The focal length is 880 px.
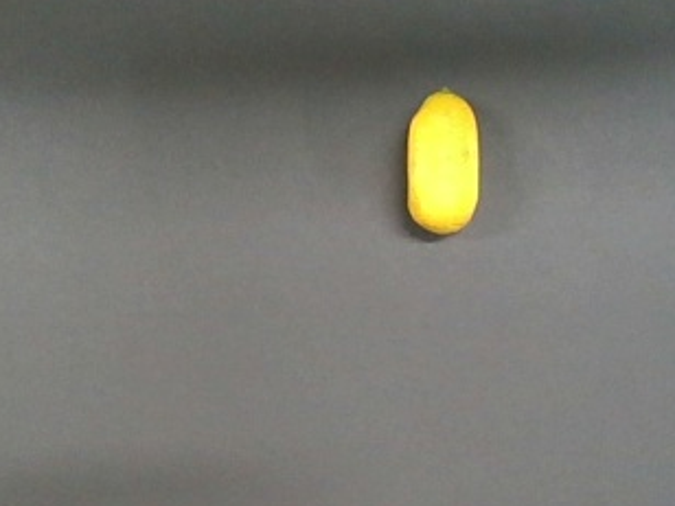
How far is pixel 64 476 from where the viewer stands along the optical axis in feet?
1.897

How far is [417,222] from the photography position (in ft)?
1.821

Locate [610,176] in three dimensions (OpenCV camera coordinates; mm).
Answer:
(174, -48, 572)

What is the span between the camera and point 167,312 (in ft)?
1.886

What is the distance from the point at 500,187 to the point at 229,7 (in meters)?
0.207

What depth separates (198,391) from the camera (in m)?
0.576

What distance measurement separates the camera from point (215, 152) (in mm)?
571

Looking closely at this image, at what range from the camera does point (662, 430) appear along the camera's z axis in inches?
22.75

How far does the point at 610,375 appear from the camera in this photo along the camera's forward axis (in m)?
0.575

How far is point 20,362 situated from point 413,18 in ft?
1.116

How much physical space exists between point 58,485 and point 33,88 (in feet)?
0.866

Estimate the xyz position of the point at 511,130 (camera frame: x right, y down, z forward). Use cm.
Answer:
(11.1, -7.7, 57.2)

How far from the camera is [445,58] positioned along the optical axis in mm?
571

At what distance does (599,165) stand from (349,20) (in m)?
0.183

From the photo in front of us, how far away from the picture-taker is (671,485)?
0.579m

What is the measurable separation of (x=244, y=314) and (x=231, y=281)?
2.3cm

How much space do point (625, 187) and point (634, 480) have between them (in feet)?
0.642

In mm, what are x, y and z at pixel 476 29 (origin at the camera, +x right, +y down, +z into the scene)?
(87, -139, 570)
